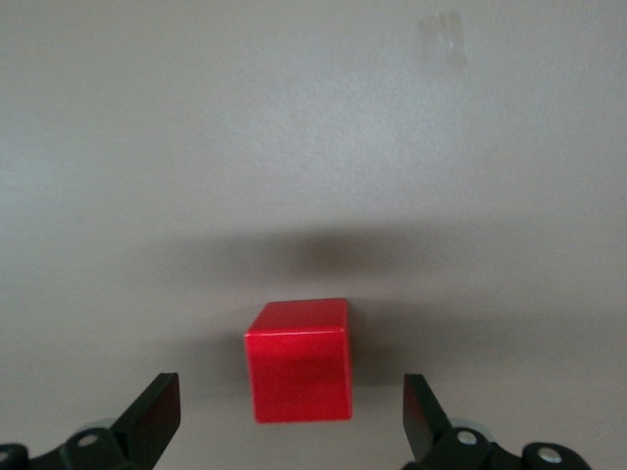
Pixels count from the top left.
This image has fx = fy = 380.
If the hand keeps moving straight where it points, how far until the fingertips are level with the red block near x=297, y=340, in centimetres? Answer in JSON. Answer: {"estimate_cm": 1.2}
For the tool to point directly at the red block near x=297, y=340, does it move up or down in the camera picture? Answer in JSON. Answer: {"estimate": "up"}
